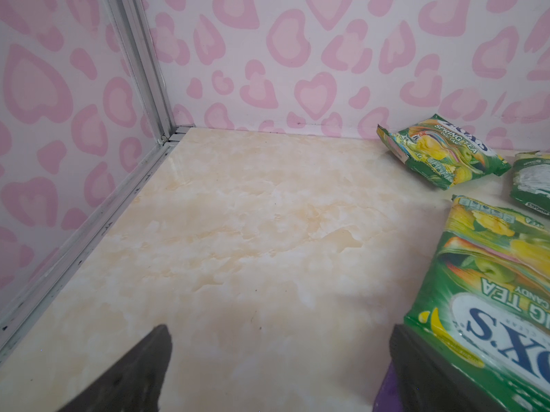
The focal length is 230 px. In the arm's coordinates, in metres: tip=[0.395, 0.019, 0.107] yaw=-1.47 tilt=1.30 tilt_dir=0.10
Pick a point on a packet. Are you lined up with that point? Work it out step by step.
Packet: at (433, 146)
Spot straight below the gripper: (274, 397)
Error right in the image: about 0.237 m
Error up in the image: about 0.275 m
Image right, in the arm's axes = (cos(yaw), sin(yaw)) = (cos(-1.47), sin(-1.47)) = (0.101, -0.995)
Image up, in the arm's axes = (-sin(yaw), cos(yaw)) = (0.995, 0.101)
Move = error right * image right + error up * image up = 0.237 * (0.101, -0.995) + 0.275 * (0.995, 0.101) = (0.298, -0.208) m
New position = tip + move = (0.395, 0.019) + (0.298, -0.208) = (0.693, -0.189) m
Length of the move = sqrt(0.298^2 + (-0.208)^2) = 0.363 m
Lined up (within 0.02 m)? 0.363 >= 0.02, so no
